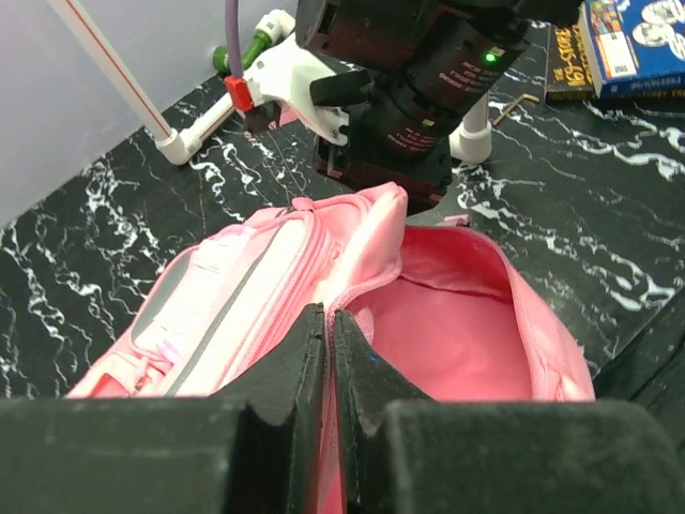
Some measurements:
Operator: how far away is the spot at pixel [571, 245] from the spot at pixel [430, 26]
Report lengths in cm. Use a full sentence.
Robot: In the real scene, the spot at pixel [430, 26] and the spot at pixel [571, 245] are separated by 30.0 cm, point to point.
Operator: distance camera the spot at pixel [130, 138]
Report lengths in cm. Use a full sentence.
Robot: In this image, the depth of the spot at pixel [130, 138] is roughly 72.9 cm.
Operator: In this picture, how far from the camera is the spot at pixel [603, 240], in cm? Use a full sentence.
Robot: The spot at pixel [603, 240] appears at a camera distance of 44.4 cm.
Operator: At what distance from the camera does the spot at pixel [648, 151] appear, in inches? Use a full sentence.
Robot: The distance between the lens and the spot at pixel [648, 151] is 19.0 in.
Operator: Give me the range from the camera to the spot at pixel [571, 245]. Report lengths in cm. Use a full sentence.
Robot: Relative to the camera, the spot at pixel [571, 245] sits at a depth of 44.9 cm.
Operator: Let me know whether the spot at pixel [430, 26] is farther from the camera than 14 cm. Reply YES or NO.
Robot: YES.
